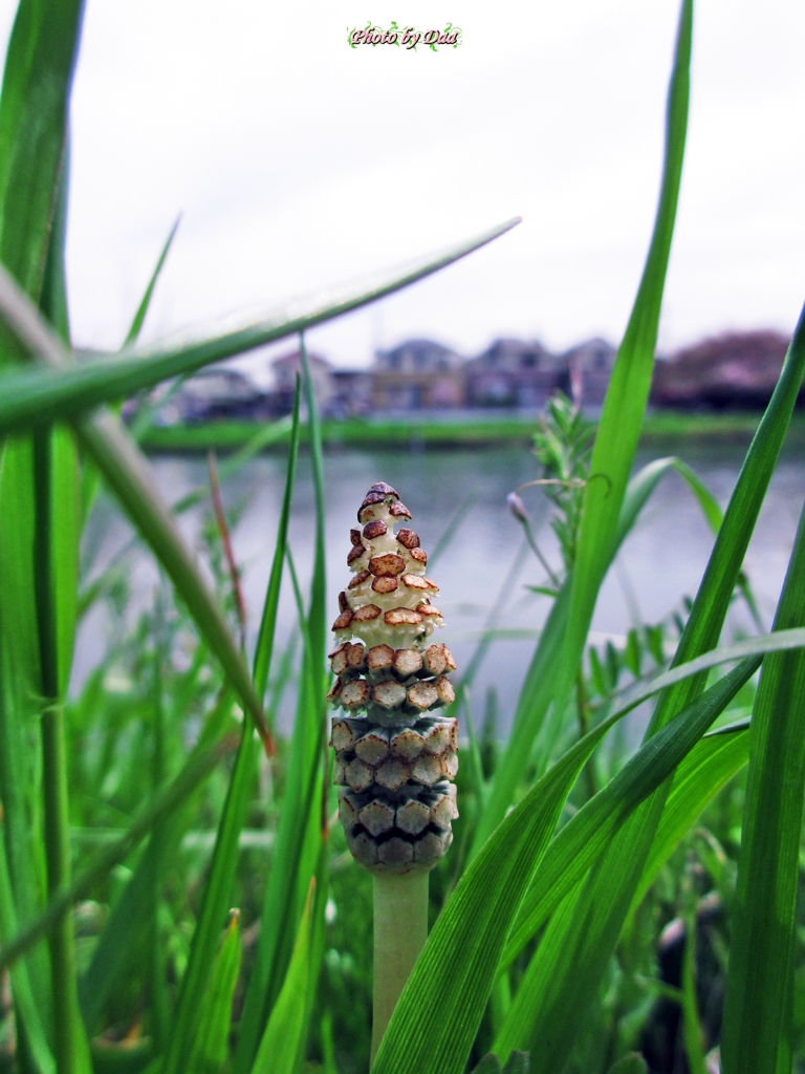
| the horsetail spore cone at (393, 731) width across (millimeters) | 11 |
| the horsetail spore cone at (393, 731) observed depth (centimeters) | 11 |
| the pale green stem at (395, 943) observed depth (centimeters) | 11 |
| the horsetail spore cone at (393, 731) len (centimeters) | 5 |
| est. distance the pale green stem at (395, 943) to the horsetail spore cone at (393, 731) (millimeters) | 21 |
